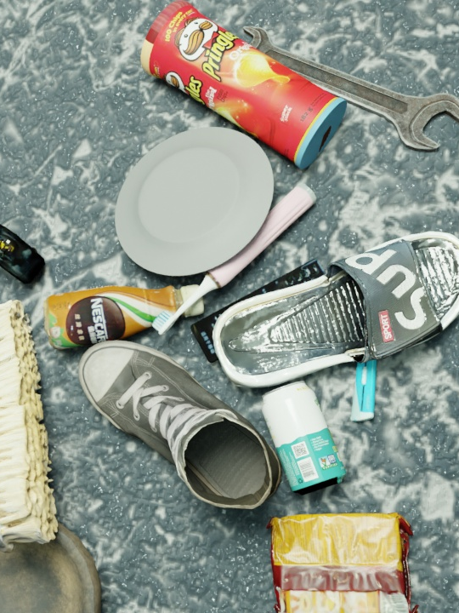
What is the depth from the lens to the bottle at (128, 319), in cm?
82.6
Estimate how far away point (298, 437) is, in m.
0.732
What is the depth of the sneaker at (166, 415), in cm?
75.2
